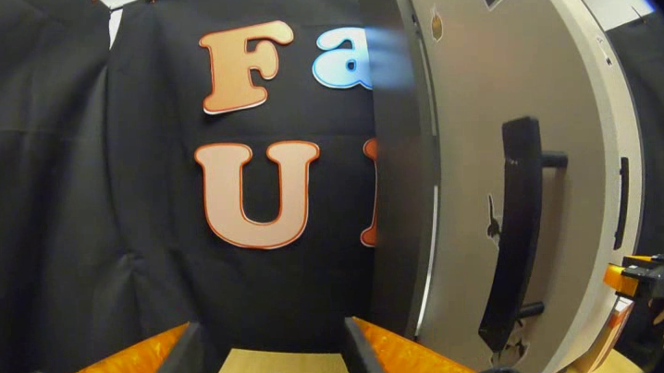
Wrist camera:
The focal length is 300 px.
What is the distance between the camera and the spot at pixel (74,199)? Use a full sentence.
From the viewpoint of this photo, the spot at pixel (74,199) is 20.7 inches away.
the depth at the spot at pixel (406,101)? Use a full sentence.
Judging by eye, the spot at pixel (406,101) is 15.7 inches from the camera.
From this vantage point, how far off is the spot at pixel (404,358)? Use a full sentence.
The distance between the lens and the spot at pixel (404,358) is 3.9 inches.
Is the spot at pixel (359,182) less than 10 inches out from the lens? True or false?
false
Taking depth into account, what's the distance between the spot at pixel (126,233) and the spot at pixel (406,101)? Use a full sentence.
Going straight from the spot at pixel (126,233) to the spot at pixel (406,101) covers 30.3 inches.
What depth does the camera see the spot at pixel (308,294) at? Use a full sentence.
From the lens, the spot at pixel (308,294) is about 29.8 inches away.
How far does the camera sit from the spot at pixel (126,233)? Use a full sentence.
The spot at pixel (126,233) sits 25.9 inches from the camera.
